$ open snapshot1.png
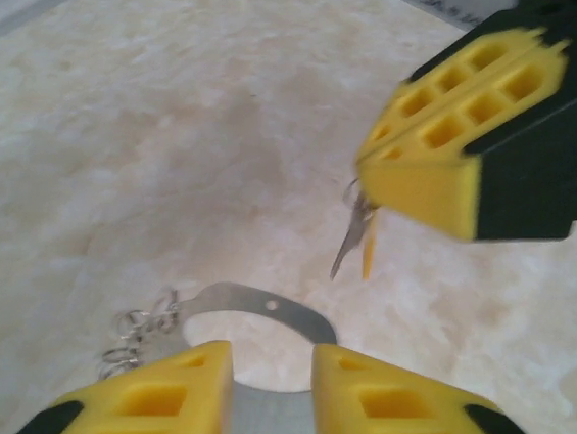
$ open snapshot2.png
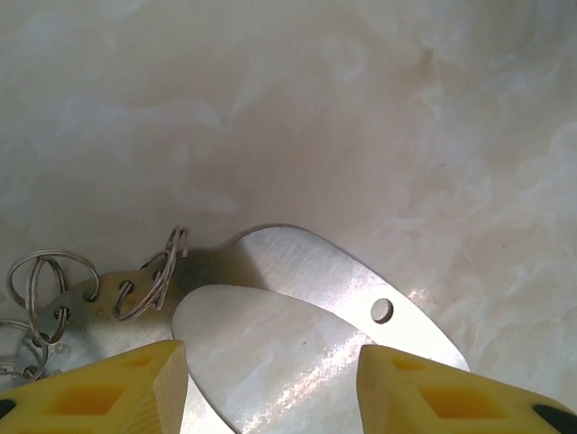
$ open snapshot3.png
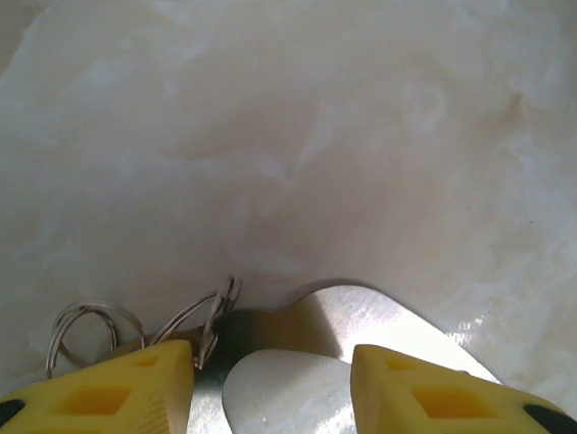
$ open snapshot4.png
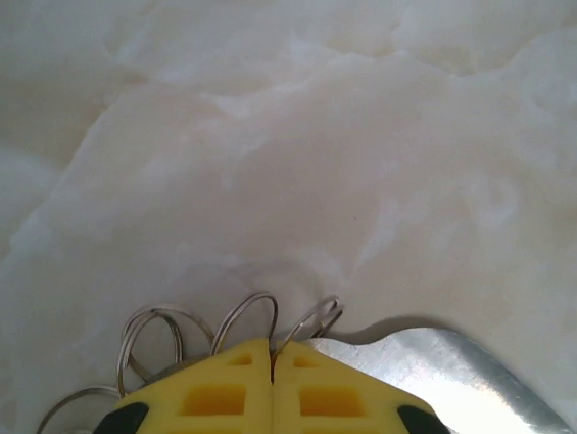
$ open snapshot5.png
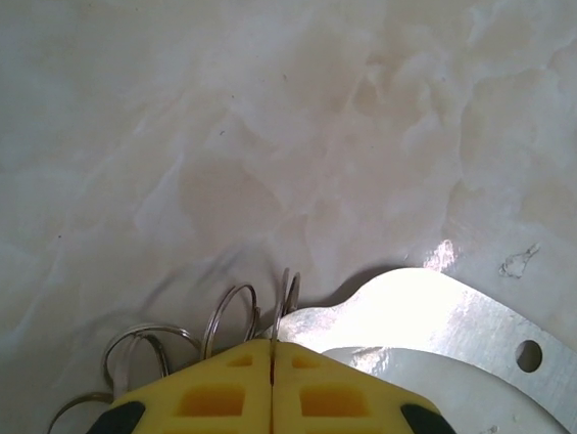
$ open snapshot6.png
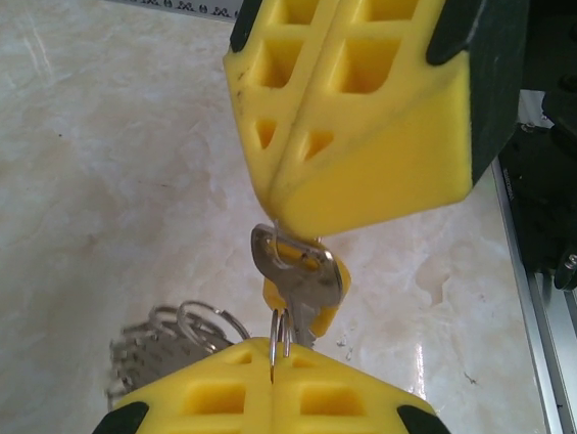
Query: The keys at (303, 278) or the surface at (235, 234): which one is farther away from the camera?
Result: The surface at (235, 234)
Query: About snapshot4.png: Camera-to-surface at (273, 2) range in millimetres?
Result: 109mm
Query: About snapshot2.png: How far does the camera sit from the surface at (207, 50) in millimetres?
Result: 118mm
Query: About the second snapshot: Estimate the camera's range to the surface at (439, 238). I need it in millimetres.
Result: 146mm
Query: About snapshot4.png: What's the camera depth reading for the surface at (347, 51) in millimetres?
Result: 110mm
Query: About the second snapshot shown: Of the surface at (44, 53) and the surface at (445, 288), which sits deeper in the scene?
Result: The surface at (445, 288)
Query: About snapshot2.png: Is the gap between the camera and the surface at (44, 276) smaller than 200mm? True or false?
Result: True
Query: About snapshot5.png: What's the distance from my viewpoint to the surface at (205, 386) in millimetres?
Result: 72mm
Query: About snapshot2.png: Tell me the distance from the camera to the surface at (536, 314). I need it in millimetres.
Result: 161mm
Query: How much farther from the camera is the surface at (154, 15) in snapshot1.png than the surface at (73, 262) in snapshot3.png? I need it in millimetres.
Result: 360mm
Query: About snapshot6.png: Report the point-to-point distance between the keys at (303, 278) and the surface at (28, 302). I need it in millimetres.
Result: 281mm
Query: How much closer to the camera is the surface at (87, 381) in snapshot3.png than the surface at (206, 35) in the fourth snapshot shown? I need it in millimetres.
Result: 35mm
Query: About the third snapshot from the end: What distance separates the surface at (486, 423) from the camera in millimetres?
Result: 106mm
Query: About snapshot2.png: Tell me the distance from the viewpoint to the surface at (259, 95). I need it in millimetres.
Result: 124mm
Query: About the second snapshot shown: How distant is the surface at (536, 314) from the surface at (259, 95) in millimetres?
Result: 136mm
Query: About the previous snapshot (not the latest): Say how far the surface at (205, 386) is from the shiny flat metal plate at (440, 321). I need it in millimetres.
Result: 70mm
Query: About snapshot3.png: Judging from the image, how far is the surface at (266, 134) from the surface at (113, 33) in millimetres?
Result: 47mm
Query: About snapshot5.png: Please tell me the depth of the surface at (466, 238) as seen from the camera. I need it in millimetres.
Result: 119mm
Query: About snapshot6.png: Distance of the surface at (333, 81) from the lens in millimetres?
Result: 72mm
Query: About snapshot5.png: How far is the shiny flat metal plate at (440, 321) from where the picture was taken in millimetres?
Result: 112mm
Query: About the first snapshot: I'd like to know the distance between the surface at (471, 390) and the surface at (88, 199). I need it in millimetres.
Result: 341mm
